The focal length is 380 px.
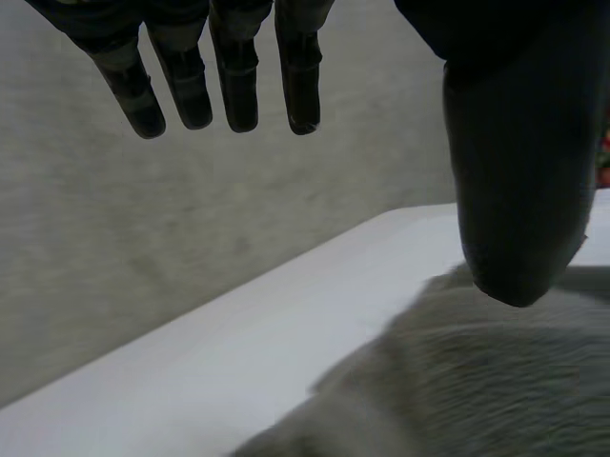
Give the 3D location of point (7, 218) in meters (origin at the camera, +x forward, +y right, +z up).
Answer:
(0.500, -0.403, 0.018)

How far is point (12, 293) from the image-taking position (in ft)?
1.643

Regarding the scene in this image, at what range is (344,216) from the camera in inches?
35.16

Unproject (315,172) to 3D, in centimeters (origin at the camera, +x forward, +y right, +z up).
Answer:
(83.9, 2.0, 13.2)

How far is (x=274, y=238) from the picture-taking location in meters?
0.768

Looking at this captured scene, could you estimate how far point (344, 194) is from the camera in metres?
0.895

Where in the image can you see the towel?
(476, 382)

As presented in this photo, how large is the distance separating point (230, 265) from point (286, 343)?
0.294m

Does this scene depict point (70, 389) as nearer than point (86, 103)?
Yes

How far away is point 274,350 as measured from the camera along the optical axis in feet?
1.421

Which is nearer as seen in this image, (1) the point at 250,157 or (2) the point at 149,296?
(2) the point at 149,296

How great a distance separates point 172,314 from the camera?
0.632 meters

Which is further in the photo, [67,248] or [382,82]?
[382,82]

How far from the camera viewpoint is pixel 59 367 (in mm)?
530

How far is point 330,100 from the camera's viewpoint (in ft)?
2.859

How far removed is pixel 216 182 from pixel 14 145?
0.299 metres

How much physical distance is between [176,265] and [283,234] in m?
0.230

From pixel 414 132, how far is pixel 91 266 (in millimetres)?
879
